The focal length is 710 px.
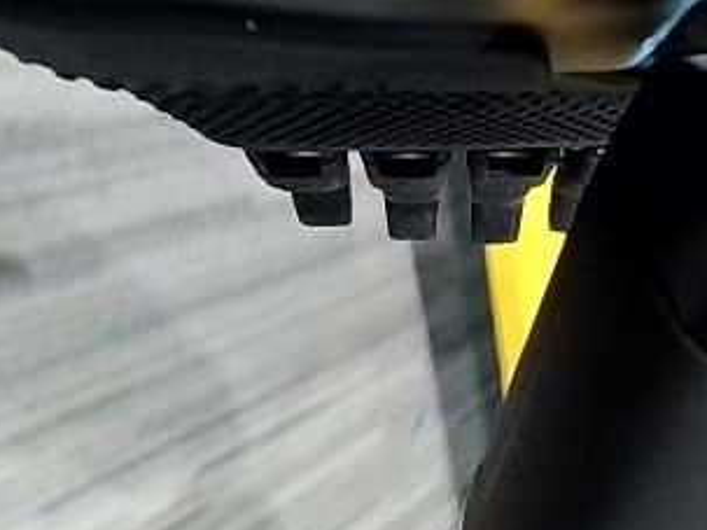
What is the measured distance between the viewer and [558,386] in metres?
0.072

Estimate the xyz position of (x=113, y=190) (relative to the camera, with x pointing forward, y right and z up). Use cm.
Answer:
(76.4, -23.5, 7.4)

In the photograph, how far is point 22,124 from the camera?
70.4 cm

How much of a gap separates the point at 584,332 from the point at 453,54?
1.18 inches

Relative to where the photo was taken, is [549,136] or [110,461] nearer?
[549,136]

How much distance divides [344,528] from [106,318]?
478 mm

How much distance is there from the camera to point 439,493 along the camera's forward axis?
1.183 m

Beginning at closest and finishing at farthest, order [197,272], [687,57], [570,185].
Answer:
[687,57], [570,185], [197,272]

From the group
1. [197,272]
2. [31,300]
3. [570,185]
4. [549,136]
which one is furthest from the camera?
[197,272]

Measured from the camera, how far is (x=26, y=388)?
73.4 cm

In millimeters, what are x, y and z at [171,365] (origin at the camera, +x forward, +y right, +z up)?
(828, -197, -113)

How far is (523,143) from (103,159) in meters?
0.712

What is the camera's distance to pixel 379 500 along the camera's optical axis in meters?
1.082

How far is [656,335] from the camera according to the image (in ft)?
0.199

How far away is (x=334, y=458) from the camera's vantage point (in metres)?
1.008

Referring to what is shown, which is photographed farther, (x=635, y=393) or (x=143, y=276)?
(x=143, y=276)

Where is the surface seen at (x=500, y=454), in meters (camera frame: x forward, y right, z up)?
(0.085, 0.018, -0.023)

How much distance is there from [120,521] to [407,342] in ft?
1.503

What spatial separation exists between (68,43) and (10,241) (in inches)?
27.48

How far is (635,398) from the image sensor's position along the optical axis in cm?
6.4

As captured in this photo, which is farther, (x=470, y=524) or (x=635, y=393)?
(x=470, y=524)

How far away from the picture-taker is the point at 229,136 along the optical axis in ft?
0.330

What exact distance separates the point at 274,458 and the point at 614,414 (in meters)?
0.912
